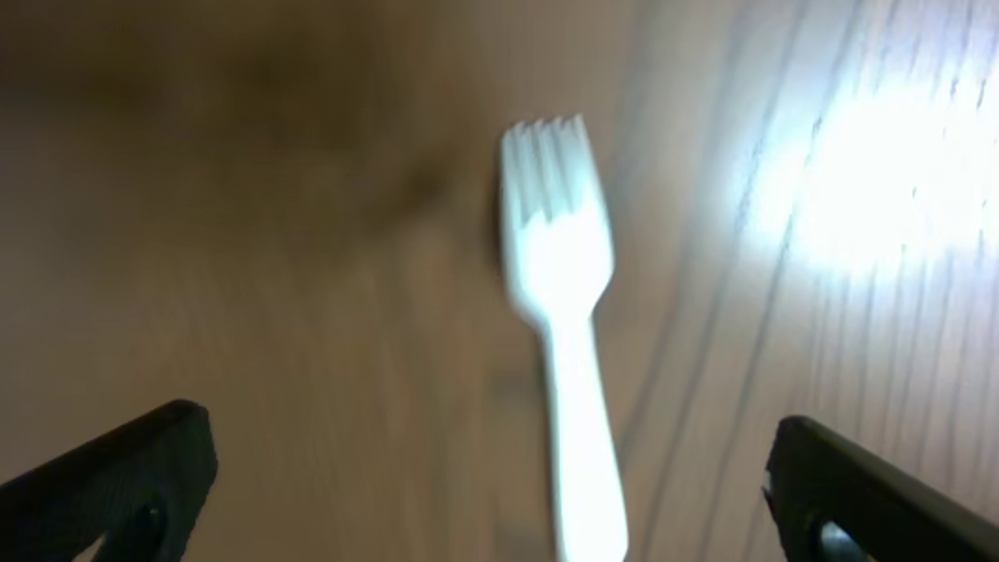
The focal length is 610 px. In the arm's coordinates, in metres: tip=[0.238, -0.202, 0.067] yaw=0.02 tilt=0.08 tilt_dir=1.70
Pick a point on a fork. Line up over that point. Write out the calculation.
Fork: pixel (556, 239)
Spot straight below the gripper: (490, 258)
Offset right in the image ≈ 0.017 m
Offset up in the image ≈ 0.008 m
Image right, in the arm's axes = (cos(yaw), sin(yaw)) = (cos(0.02), sin(0.02)) = (1.000, 0.020)
Image up, in the arm's axes = (-sin(yaw), cos(yaw)) = (-0.020, 1.000)
Move = offset right · image right + offset up · image up = 0.017 · (1.000, 0.020) + 0.008 · (-0.020, 1.000) = (0.017, 0.008) m
Goal = tip + move = (0.238, -0.202) + (0.017, 0.008) = (0.255, -0.194) m
Distance to move = √(0.017² + 0.008²) = 0.019 m
Already lined up (within 0.02 m)? 0.019 < 0.02, so yes
